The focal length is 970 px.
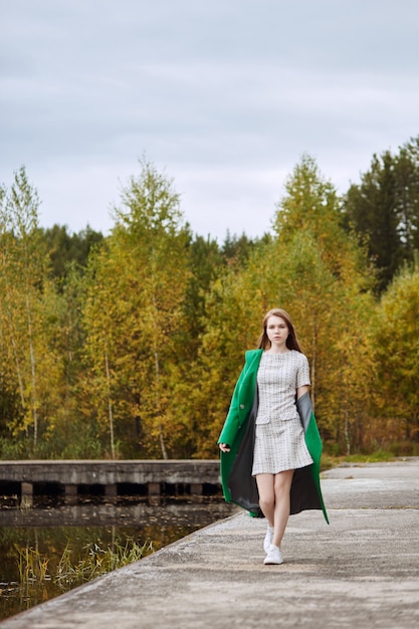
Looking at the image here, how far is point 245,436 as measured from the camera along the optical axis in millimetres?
7535

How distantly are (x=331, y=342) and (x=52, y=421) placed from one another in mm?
9055

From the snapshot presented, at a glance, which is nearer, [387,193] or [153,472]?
[153,472]

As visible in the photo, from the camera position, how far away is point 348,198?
6600 centimetres

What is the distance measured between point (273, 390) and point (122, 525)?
10.6 m

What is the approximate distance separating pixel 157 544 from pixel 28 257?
1793 centimetres

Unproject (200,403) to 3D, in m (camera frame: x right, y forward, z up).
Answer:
(-0.28, 29.44, -2.71)

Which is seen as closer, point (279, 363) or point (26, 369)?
point (279, 363)

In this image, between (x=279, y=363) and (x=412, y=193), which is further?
(x=412, y=193)

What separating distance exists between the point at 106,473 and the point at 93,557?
10411 millimetres

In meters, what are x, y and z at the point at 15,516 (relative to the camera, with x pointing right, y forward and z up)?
(-3.90, 19.42, -4.07)

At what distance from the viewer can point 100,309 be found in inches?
1215

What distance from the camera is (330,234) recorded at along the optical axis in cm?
4909

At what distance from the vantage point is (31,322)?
30.8 metres

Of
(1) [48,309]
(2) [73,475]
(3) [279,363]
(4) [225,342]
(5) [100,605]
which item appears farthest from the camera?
(1) [48,309]

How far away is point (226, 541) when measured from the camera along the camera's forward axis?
29.6 feet

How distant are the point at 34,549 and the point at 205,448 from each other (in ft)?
50.9

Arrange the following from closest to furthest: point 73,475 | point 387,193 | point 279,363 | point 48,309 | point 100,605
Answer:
point 100,605 → point 279,363 → point 73,475 → point 48,309 → point 387,193

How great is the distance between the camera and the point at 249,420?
7531 millimetres

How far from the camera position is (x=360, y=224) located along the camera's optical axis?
62188mm

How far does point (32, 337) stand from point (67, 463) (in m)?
8.05

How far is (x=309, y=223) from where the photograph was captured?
4844 centimetres

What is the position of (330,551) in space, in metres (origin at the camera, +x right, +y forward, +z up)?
(1.01, 8.07, -1.98)
